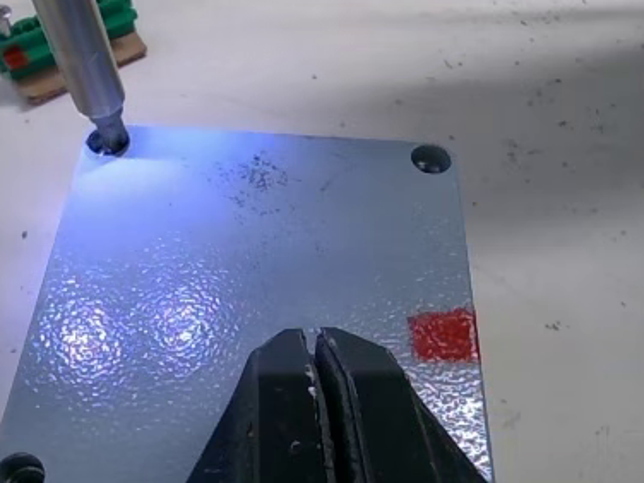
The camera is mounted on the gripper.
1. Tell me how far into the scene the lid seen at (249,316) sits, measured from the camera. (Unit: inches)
Roughly 4.3 inches.
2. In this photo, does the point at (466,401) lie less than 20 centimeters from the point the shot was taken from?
Yes.
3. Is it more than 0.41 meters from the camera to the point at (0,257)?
No.
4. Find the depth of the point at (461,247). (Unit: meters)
Roughly 0.121 meters.
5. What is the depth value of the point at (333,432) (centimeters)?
Roughly 7.6 centimeters.
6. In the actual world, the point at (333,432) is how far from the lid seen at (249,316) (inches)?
Roughly 1.4 inches.
